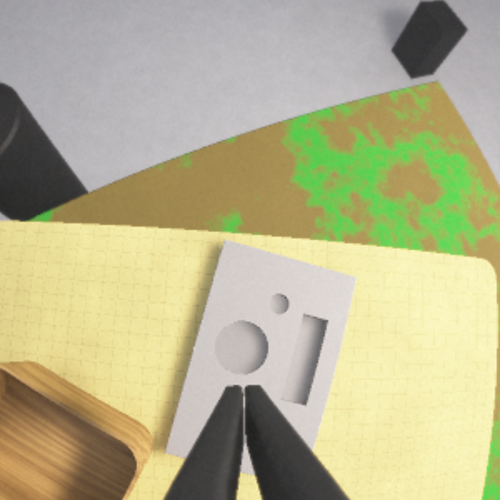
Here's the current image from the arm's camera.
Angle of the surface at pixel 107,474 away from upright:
90°
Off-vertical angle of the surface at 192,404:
90°
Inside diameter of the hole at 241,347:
1.4 inches
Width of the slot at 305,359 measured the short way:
0.7 inches
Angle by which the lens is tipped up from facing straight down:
15°
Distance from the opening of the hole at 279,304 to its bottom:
0.2 inches
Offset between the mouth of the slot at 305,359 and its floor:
0.3 inches
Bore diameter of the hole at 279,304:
0.5 inches
